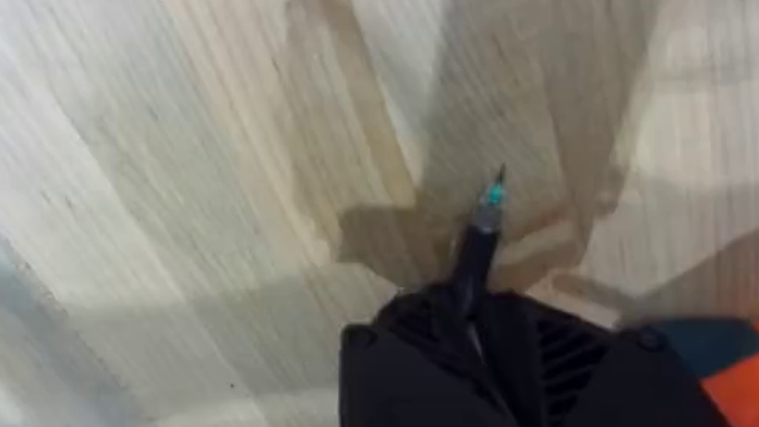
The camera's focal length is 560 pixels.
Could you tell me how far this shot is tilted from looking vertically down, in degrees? ~29 deg
